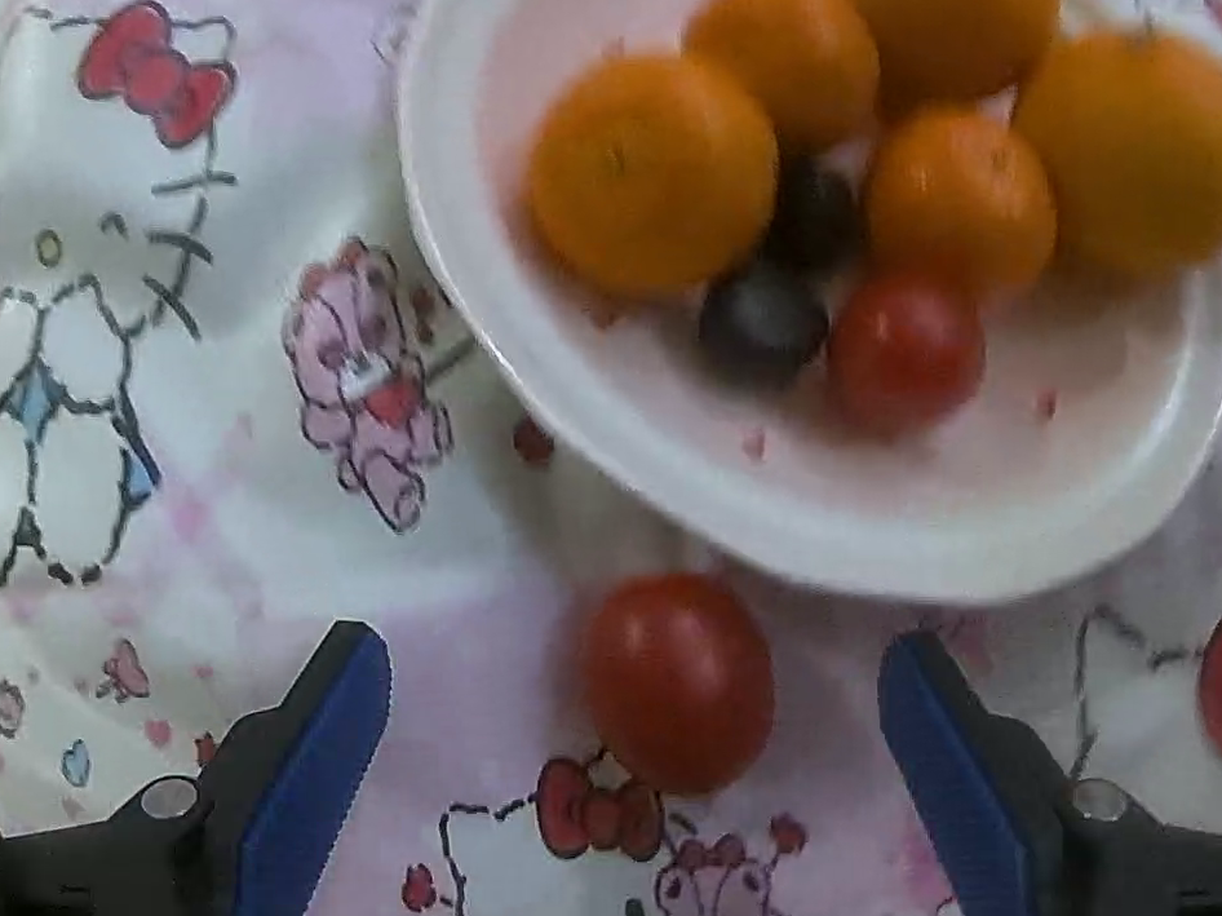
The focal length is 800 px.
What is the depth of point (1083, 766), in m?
0.141
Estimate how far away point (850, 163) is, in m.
0.161
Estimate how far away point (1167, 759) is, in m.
0.140
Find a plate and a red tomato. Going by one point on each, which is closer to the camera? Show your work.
Plate: at (1089, 426), depth: about 15.3 cm
Red tomato: at (680, 689), depth: about 12.0 cm
Depths: 12.0 < 15.3
Answer: red tomato
